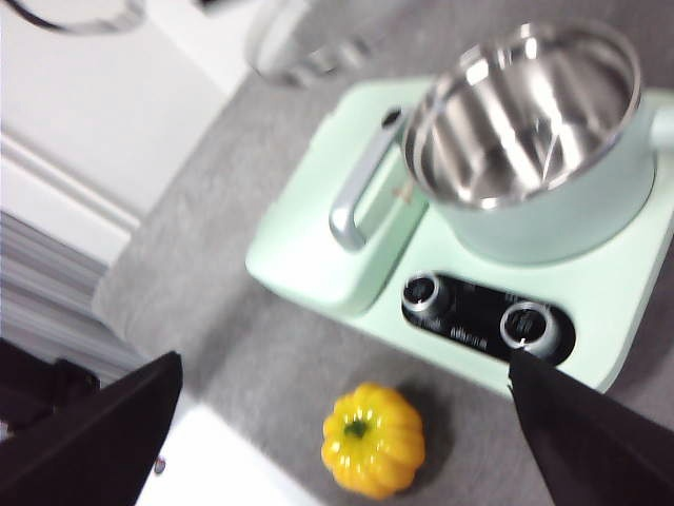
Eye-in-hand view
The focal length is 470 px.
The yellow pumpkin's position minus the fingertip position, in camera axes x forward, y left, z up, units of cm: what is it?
(22.8, -1.9, -11.9)
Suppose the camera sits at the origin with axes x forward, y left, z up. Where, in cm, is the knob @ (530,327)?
(30.8, -12.0, -4.9)
